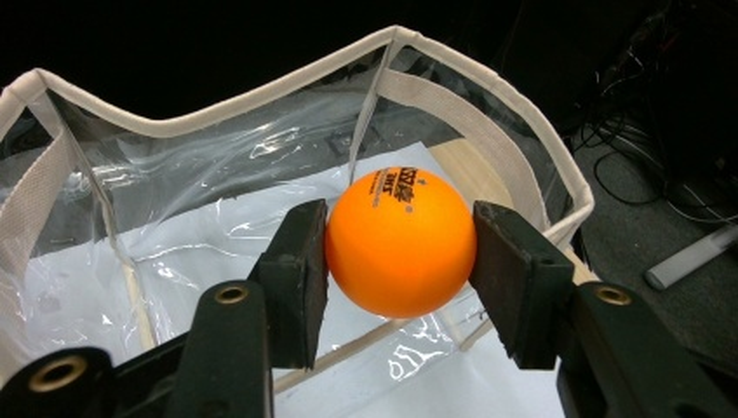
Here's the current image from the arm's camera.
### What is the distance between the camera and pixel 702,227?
Around 140.7 centimetres.

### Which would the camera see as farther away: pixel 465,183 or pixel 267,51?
It would be pixel 267,51.

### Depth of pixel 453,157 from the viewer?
I'd say 50.3 centimetres.

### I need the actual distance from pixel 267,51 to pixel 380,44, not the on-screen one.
Roughly 41.7 centimetres.

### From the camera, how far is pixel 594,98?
It's 154.0 centimetres away.

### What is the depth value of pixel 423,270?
It's about 7.3 centimetres away.

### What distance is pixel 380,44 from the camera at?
24.7 centimetres from the camera.

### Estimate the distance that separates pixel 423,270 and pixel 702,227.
I'd say 182.2 centimetres.

